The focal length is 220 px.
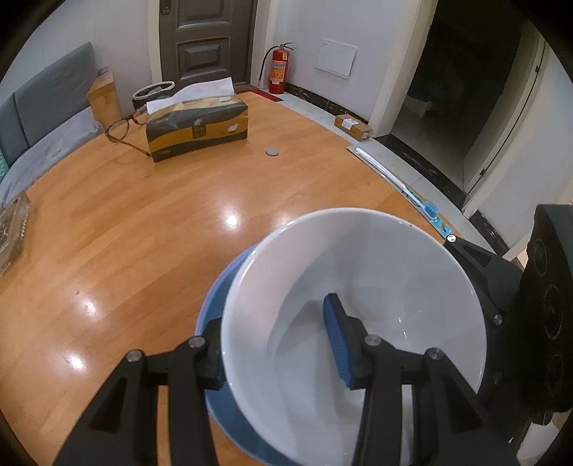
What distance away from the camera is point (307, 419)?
3.30 inches

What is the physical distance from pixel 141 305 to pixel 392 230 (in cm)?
21.0

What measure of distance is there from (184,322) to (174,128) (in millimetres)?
247

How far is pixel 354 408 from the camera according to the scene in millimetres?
91

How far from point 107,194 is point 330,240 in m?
0.309

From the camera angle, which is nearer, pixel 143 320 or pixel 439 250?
pixel 439 250

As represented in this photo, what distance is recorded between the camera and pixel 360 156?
33.6 cm

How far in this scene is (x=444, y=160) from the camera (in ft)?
4.705

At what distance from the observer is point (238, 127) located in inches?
11.57

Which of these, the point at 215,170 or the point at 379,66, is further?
the point at 379,66

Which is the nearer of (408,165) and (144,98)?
(144,98)

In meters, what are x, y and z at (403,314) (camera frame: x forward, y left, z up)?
(0.120, -0.075, -0.045)

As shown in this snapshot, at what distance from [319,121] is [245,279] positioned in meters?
1.569

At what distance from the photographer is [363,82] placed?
112.0 centimetres

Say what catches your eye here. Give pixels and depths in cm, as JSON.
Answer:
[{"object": "table", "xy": [143, 233], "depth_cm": 20.7}]

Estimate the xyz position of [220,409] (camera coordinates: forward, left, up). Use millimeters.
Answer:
(103, 40, -104)

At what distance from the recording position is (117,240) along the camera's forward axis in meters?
0.197

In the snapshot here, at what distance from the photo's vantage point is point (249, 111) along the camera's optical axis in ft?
1.278
